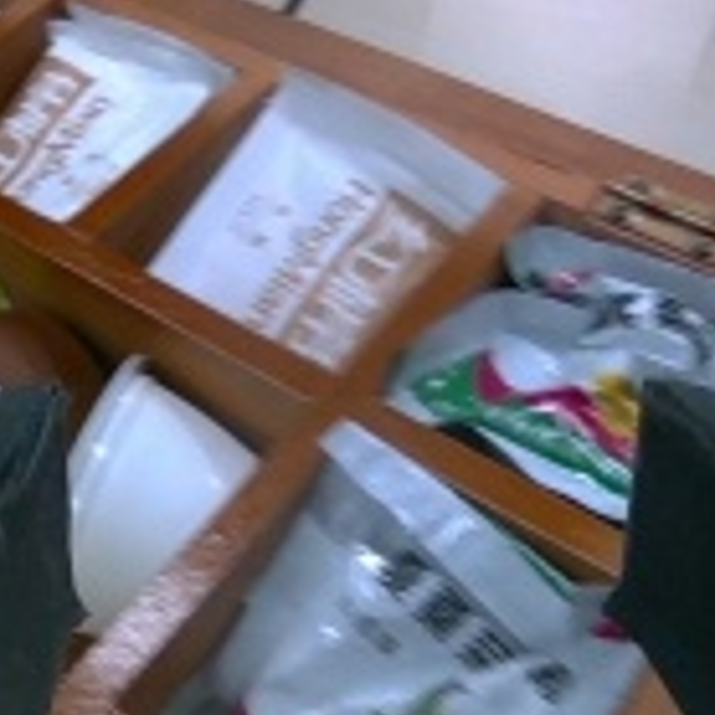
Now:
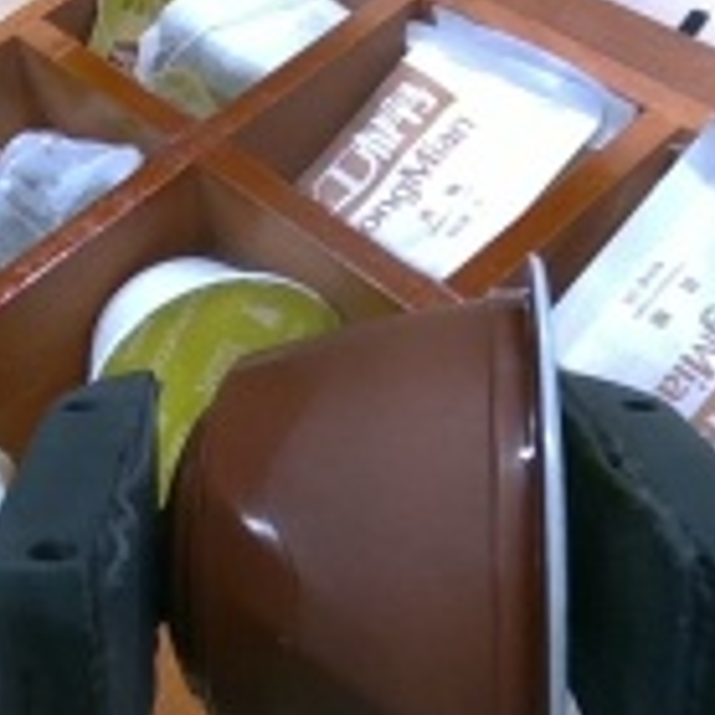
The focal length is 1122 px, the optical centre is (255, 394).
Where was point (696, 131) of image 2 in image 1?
[280, 83]
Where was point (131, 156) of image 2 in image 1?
out of view
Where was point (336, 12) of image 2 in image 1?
out of view
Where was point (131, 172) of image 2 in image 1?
out of view
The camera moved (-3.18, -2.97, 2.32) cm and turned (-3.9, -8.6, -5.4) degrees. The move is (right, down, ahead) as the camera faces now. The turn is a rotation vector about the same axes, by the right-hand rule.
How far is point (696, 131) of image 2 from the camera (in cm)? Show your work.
Match in image 1: (280, 83)
Lens distortion: small
Corrected for the turn = (280, 83) rotated by (3.9, 8.6, 5.4) degrees = (487, 5)
Shift in x = 487 - 696 = -209 px
Pixels from centre = 487 - 255 = 232 px
Depth = (focal length * move right - pixels from centre * move ahead) / shift = (1122 * (-3.18) - 232 * 2.32) / (-209) = (-3567.96 - 538.24) / (-209) = -4106.2 / (-209) = 19.6 cm
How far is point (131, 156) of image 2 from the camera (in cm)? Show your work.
Match in image 1: out of view, so can't triangulate
Depth by eye: about 22.8 cm
